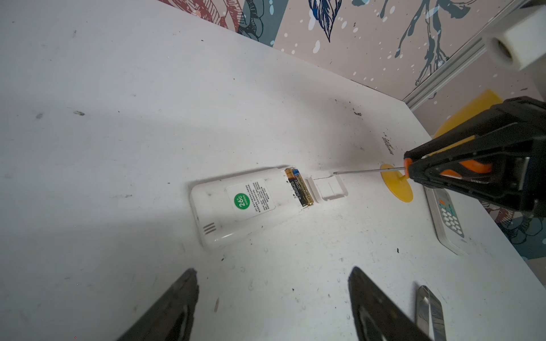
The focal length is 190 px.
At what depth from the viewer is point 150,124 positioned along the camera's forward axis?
0.639 ft

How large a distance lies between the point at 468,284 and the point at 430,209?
113 mm

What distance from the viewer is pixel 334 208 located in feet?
0.815

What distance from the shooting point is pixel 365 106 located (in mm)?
484

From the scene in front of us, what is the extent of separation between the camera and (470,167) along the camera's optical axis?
0.175 m

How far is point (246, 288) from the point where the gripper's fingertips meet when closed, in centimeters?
7.8

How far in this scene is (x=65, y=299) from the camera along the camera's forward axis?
4.41 inches

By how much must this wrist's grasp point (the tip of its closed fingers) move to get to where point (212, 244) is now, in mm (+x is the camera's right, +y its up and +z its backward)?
(-45, -6, -56)

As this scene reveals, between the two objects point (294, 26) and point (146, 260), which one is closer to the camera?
point (146, 260)

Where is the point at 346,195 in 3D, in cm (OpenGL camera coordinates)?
(10.3, -3.8, -26.5)

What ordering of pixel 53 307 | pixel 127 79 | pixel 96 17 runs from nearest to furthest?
pixel 53 307
pixel 127 79
pixel 96 17

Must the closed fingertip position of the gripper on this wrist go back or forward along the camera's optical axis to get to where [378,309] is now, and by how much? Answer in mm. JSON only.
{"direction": "back", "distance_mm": 25}

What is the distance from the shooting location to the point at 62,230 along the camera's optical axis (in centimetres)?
12.7

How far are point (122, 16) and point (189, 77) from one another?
122 millimetres

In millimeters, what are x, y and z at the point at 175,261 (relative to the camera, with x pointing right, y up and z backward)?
(-73, -67, -145)

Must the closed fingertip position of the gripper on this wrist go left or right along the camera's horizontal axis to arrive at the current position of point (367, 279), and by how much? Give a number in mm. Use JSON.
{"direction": "right", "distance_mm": 42}

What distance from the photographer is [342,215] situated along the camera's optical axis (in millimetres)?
248

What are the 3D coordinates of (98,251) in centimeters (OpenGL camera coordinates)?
(-11.6, -5.4, -12.9)

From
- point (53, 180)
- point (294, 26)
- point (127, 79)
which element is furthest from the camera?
point (294, 26)

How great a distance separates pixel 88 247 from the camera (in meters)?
0.128

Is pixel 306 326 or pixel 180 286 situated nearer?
pixel 180 286

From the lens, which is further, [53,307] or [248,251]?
[248,251]

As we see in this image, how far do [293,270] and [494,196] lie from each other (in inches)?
7.22

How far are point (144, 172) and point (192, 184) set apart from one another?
40mm

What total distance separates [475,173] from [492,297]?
27.4cm

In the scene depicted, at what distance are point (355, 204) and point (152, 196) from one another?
0.807 ft

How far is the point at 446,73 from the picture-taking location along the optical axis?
0.617m
